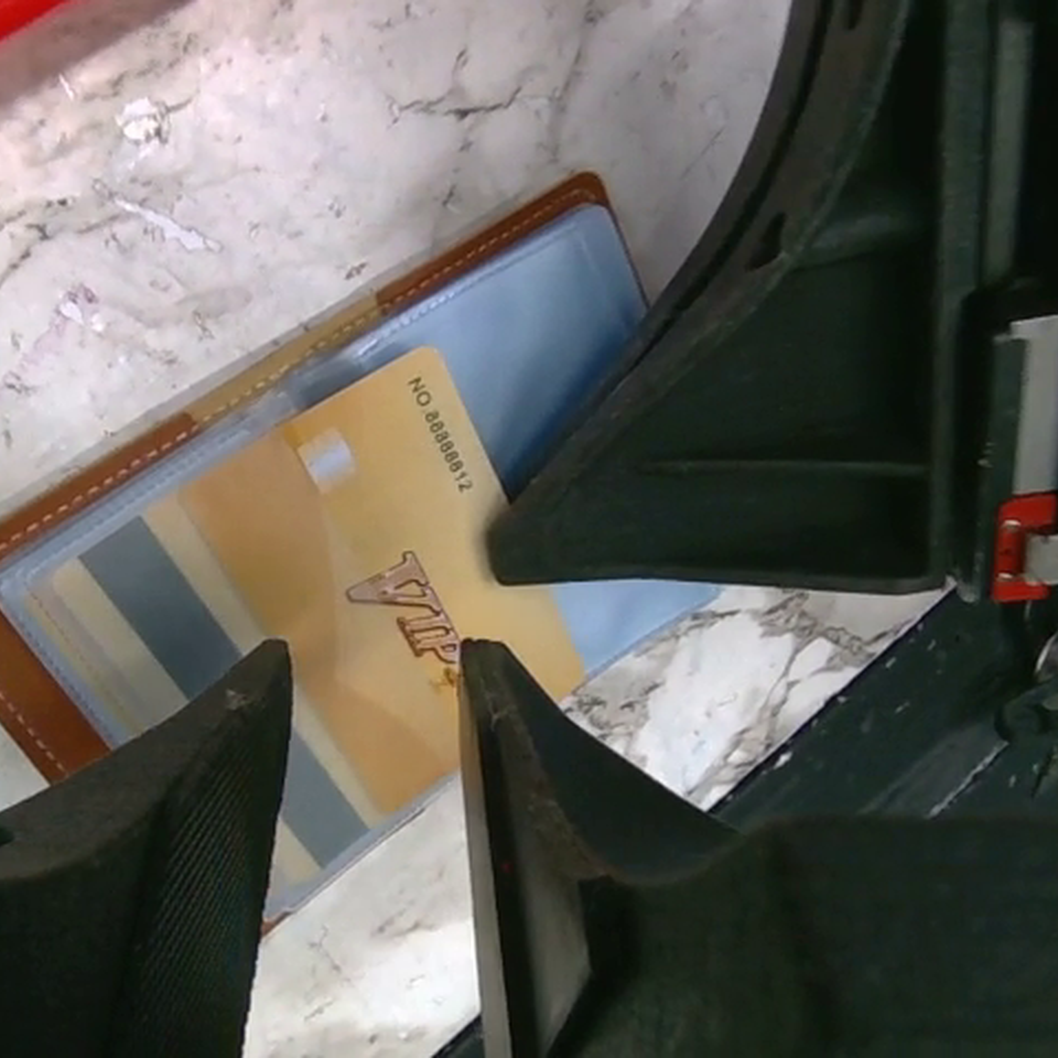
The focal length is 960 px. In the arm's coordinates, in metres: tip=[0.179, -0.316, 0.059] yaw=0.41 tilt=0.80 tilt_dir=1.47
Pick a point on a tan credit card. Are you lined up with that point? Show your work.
Tan credit card: pixel (311, 545)
Going straight down, the gripper lands at: (293, 604)
Error right in the picture ≈ 0.003 m
Error up in the picture ≈ 0.010 m
Picture right, in the arm's axes = (cos(yaw), sin(yaw)) = (cos(0.41), sin(0.41)) = (0.917, 0.399)
Picture up, in the arm's axes = (-sin(yaw), cos(yaw)) = (-0.399, 0.917)
Move = error right × picture right + error up × picture up = 0.003 × (0.917, 0.399) + 0.010 × (-0.399, 0.917) = (-0.001, 0.010) m
New position = tip + move = (0.179, -0.316) + (-0.001, 0.010) = (0.178, -0.306) m
Length of the move = √((-0.001)² + 0.010²) = 0.010 m
Lined up (within 0.02 m)? 0.010 < 0.02, so yes
